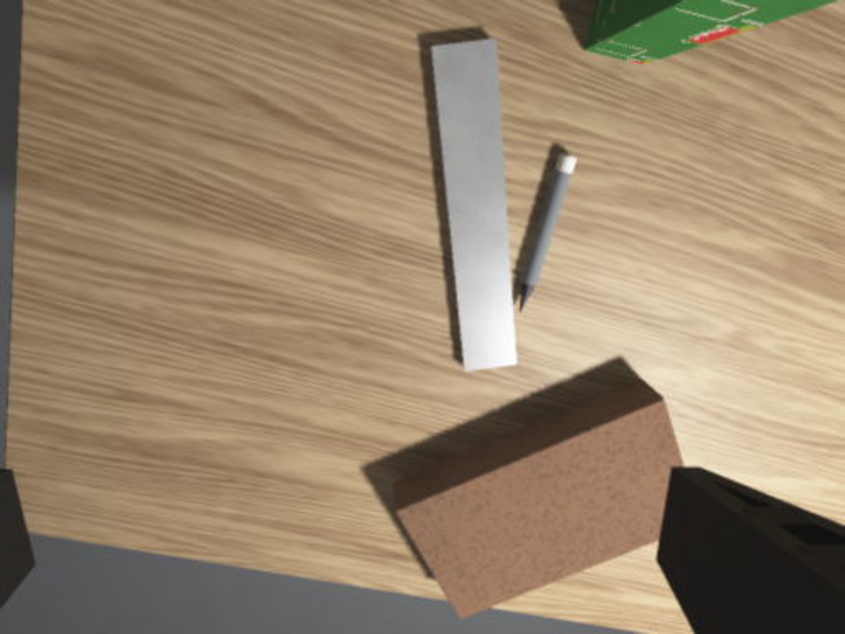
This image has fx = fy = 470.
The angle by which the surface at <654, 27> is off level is 90°.
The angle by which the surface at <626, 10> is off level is 90°.
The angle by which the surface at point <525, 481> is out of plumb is 90°.
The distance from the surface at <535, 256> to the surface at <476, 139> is 70 mm.
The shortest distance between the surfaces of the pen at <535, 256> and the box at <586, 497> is 77 mm.
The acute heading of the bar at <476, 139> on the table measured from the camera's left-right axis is 83°.
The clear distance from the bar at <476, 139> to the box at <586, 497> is 49 mm.
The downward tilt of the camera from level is 70°.
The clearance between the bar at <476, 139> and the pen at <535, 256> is 5 mm.
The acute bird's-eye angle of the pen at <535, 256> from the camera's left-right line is 77°.
